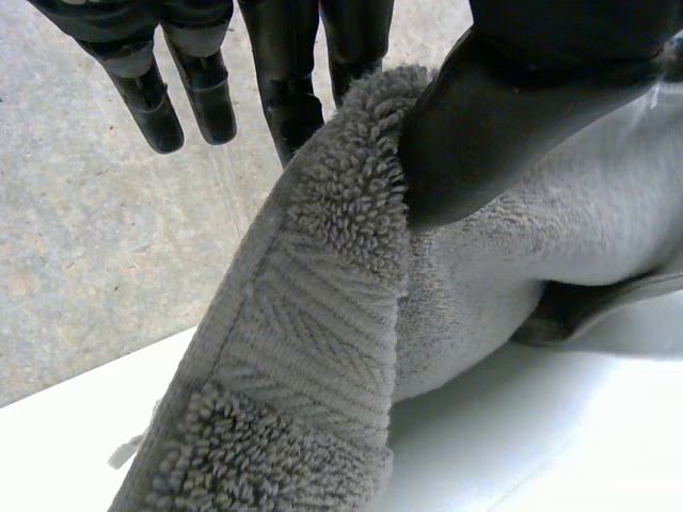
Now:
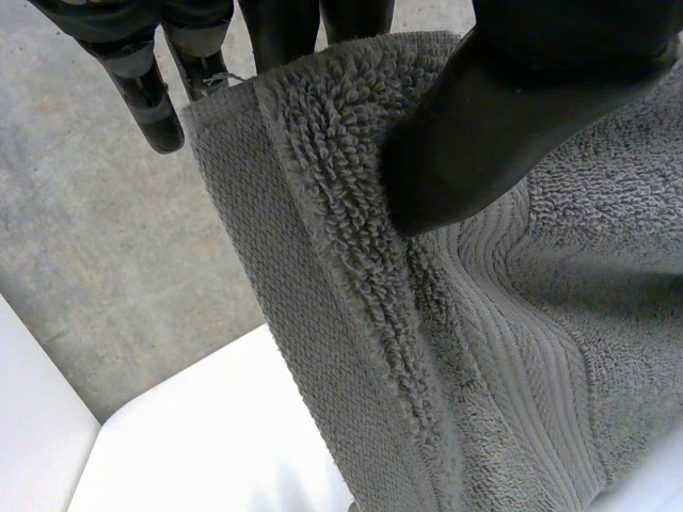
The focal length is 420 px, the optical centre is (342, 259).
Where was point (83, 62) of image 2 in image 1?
out of view
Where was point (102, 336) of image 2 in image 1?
out of view
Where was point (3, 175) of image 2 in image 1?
out of view
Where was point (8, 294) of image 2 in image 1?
out of view
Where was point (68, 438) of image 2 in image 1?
out of view
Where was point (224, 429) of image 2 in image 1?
out of view
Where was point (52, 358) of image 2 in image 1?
out of view
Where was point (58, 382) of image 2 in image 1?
out of view
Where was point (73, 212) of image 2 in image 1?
out of view
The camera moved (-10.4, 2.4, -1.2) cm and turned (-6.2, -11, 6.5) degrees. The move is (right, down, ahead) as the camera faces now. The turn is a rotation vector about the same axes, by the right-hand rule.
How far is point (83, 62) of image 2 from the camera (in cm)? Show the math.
In image 1: out of view, so can't triangulate
Estimated depth ≈ 55.2 cm
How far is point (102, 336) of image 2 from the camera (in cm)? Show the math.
In image 1: out of view, so can't triangulate
Estimated depth ≈ 61.1 cm
